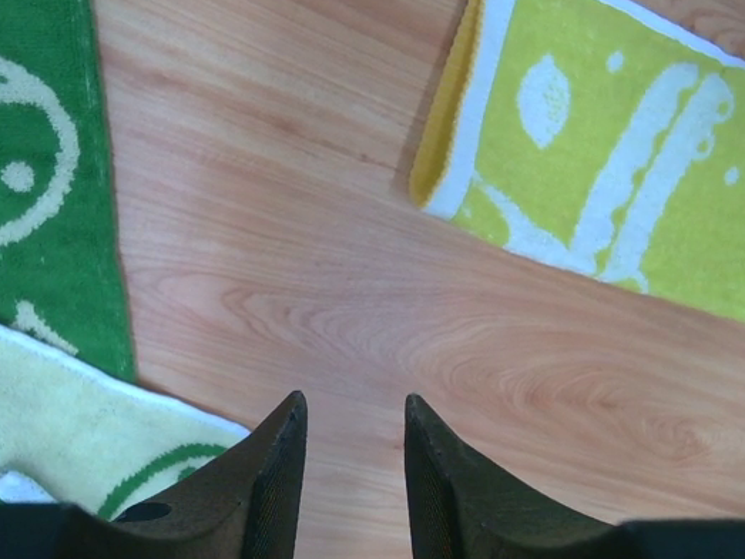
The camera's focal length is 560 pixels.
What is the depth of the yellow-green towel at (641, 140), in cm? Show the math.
Real size ~ 12.9 cm
Edge pixels: (599, 278), (676, 26)
Size in pixels = sqrt((676 - 599)**2 + (278 - 26)**2) = 264 px
Distance = focal length * real size / size in pixels = 560 * 12.9 / 264 = 27.4 cm
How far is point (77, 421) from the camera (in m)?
0.252
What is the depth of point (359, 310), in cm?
28.1
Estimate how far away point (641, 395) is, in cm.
34.5
